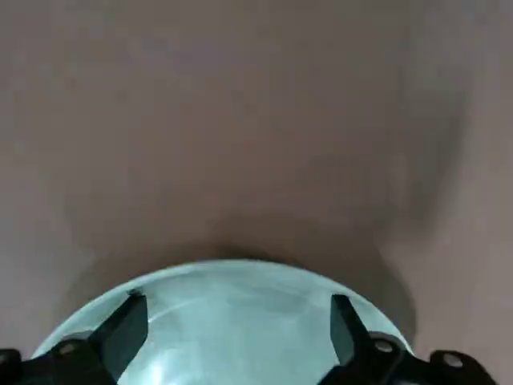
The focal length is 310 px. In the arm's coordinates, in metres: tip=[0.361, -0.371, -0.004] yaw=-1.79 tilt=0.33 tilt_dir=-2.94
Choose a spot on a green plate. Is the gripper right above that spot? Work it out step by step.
Green plate: at (233, 322)
Where the gripper would land: (241, 297)
Error right in the image ≈ -0.005 m
Error up in the image ≈ -0.009 m
Image right, in the arm's axes = (cos(yaw), sin(yaw)) = (cos(-1.79), sin(-1.79)) = (-0.217, -0.976)
Image up, in the arm's axes = (-sin(yaw), cos(yaw)) = (0.976, -0.217)
Move = error right × image right + error up × image up = -0.005 × (-0.217, -0.976) + (-0.009) × (0.976, -0.217) = (-0.008, 0.007) m
Goal = tip + move = (0.361, -0.371) + (-0.008, 0.007) = (0.353, -0.364) m
Length of the move = √((-0.008)² + 0.007²) = 0.011 m
Lined up (within 0.02 m)? 0.011 < 0.02, so yes
